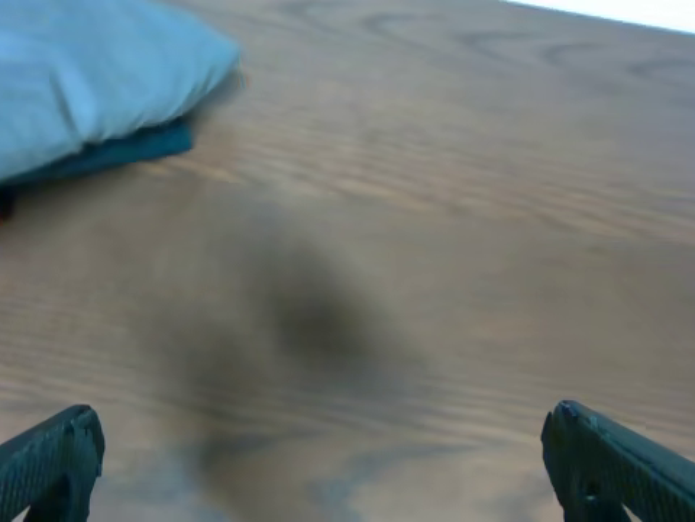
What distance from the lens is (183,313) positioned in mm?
303

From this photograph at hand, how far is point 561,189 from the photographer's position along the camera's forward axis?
1.389 ft

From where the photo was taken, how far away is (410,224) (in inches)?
14.73

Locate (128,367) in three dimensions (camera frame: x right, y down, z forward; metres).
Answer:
(-0.134, 0.065, 0.279)

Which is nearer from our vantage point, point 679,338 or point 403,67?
point 679,338

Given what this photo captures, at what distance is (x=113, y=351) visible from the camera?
28.2cm

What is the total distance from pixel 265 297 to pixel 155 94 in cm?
15.5

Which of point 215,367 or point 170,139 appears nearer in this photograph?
point 215,367

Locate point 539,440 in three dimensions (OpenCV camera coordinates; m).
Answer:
(0.121, 0.113, 0.302)

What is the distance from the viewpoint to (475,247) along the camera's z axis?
1.224 ft

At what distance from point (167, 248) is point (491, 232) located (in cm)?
25.0

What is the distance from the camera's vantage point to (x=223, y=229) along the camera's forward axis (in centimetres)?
34.2

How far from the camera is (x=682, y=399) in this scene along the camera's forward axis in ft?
1.101

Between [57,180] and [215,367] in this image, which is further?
[57,180]

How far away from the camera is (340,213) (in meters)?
0.368

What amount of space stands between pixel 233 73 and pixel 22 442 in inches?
16.39

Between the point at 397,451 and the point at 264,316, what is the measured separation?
11.9 cm

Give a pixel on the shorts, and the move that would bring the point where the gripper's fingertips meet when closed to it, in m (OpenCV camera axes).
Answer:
[19,87], offset (-0.173, -0.128, 0.150)
